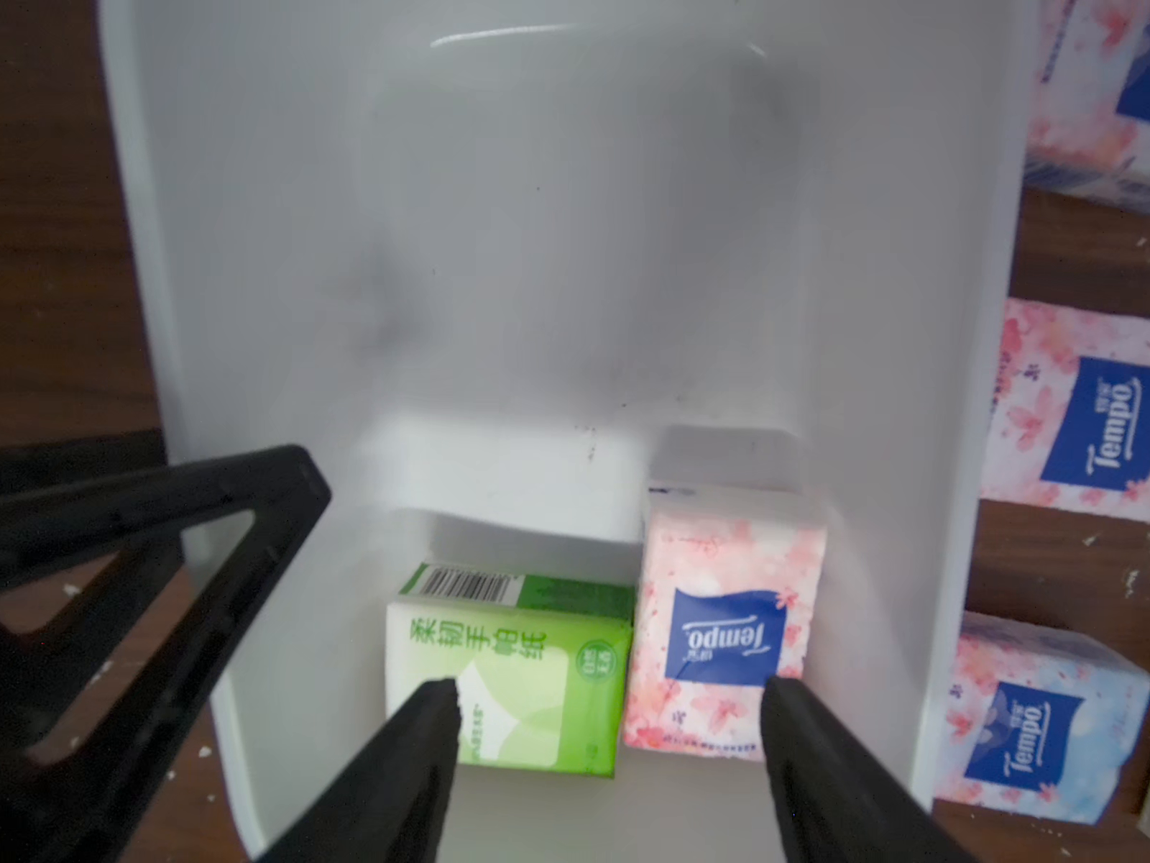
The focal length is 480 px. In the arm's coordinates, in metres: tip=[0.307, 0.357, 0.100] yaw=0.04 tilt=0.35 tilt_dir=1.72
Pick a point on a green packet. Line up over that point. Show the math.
Green packet: pixel (527, 636)
Spot straight below the gripper: (603, 566)
Error right in the image ≈ -0.022 m
Error up in the image ≈ -0.010 m
Image right, in the arm's axes = (cos(yaw), sin(yaw)) = (cos(0.04), sin(0.04)) = (0.999, 0.040)
Image up, in the arm's axes = (-sin(yaw), cos(yaw)) = (-0.040, 0.999)
Move = error right × image right + error up × image up = -0.022 × (0.999, 0.040) + (-0.010) × (-0.040, 0.999) = (-0.022, -0.011) m
New position = tip + move = (0.307, 0.357) + (-0.022, -0.011) = (0.285, 0.346) m
Length of the move = √((-0.022)² + (-0.011)²) = 0.025 m
Lined up already (within 0.02 m)? 0.025 ≥ 0.02, so no
